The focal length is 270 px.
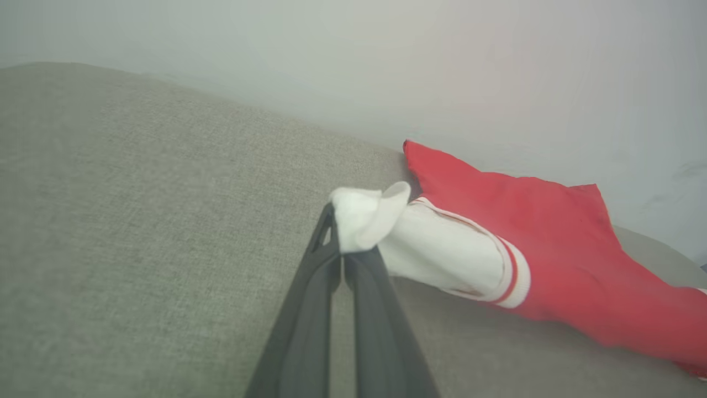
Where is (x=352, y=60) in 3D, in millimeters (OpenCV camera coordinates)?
(2, -197, 410)

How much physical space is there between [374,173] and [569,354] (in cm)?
23.2

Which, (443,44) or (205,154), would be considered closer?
(205,154)

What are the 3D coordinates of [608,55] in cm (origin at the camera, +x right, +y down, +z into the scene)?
(37.4, -19.5, 37.1)

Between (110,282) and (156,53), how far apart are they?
0.434 meters

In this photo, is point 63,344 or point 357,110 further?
point 357,110

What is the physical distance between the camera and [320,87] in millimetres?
440

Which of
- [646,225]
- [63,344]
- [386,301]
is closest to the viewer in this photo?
[386,301]

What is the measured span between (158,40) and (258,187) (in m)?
0.372

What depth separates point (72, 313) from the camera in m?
0.127

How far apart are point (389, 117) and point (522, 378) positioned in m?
0.387

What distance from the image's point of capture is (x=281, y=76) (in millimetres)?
435

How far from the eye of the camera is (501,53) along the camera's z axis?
1.263 feet

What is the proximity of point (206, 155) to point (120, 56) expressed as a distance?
1.241ft

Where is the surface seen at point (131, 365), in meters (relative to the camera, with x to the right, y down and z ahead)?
(-0.104, 0.084, 0.122)

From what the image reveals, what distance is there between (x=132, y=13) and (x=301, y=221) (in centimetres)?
44.7

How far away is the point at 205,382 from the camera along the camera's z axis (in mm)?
127

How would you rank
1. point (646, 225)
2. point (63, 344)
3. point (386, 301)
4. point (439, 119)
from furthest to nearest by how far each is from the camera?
1. point (646, 225)
2. point (439, 119)
3. point (63, 344)
4. point (386, 301)

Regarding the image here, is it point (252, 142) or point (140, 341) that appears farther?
point (252, 142)

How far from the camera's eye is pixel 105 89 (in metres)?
0.264

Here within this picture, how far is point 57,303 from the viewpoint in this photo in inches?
5.03

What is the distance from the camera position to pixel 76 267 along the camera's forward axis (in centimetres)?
14.2

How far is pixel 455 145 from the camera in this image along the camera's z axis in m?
0.489
